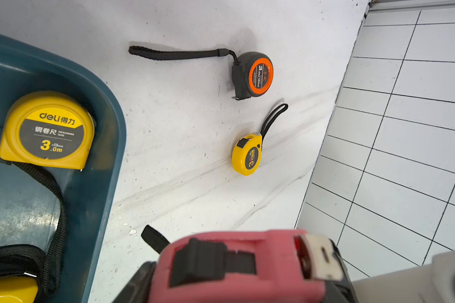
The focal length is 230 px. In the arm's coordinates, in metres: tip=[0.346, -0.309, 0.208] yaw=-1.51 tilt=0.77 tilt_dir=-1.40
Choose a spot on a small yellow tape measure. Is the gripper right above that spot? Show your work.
Small yellow tape measure: at (246, 152)
Where the gripper would land: (109, 162)
Gap right in the picture ≈ 0.200 m
Gap up in the picture ≈ -0.068 m, after correcting for the viewing angle (in raw pixels, the point is above the landing spot)
Picture right, in the arm's axes = (cos(yaw), sin(yaw)) = (cos(-1.51), sin(-1.51)) = (0.061, -0.998)
Picture up, in the arm's axes = (-sin(yaw), cos(yaw)) = (0.998, 0.061)
Move = gap right × picture right + gap up × picture up = 0.200 × (0.061, -0.998) + (-0.068) × (0.998, 0.061) = (-0.056, -0.204) m
Target = tip + move = (0.346, -0.309) + (-0.056, -0.204) = (0.290, -0.513) m
Length of the move = √((-0.056)² + (-0.204)²) = 0.212 m
Lined up (within 0.02 m)? 0.212 ≥ 0.02, so no
